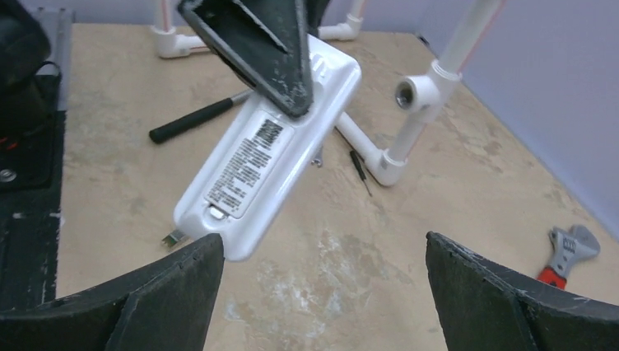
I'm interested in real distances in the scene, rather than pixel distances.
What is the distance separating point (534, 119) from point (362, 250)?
0.46m

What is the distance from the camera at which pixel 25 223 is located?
364mm

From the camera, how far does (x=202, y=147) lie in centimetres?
47.3

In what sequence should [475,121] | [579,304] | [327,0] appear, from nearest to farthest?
[579,304] → [327,0] → [475,121]

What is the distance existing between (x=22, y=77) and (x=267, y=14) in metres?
0.32

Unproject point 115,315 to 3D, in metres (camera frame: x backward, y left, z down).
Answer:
(-0.074, 0.039, 0.028)

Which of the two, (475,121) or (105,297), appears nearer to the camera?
(105,297)

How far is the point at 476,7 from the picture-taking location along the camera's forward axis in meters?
0.30

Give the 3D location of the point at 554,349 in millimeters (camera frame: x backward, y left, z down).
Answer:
(-62, -45, 32)

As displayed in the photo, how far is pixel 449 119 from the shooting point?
0.64 meters

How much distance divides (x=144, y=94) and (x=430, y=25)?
671 millimetres

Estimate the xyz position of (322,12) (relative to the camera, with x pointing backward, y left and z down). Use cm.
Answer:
(-23.8, -0.9, -10.8)

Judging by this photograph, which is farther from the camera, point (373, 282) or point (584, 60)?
point (584, 60)

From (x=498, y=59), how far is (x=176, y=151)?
62.5cm

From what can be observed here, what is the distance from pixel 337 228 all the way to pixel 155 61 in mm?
398

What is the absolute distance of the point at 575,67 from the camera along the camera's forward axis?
560mm

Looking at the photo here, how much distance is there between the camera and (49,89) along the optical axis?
0.48m

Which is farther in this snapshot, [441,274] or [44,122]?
[44,122]

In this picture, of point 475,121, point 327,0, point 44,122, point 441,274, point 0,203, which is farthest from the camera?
point 475,121

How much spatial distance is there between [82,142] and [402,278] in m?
0.41

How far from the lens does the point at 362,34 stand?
0.80 metres

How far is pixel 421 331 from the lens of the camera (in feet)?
1.18

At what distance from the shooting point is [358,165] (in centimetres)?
50.1
